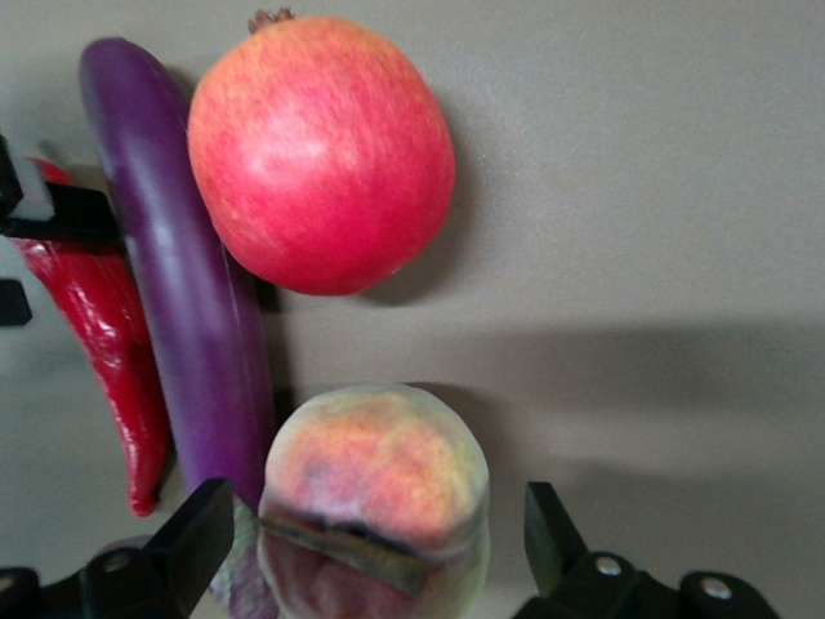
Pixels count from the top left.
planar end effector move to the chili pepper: Left by 118mm / up by 69mm
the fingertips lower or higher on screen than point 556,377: Lower
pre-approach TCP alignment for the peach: Left by 0mm / up by 21mm
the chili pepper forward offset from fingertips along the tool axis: 41mm
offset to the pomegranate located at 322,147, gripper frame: Left by 12mm / up by 104mm / back by 32mm
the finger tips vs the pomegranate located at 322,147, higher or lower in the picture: Lower
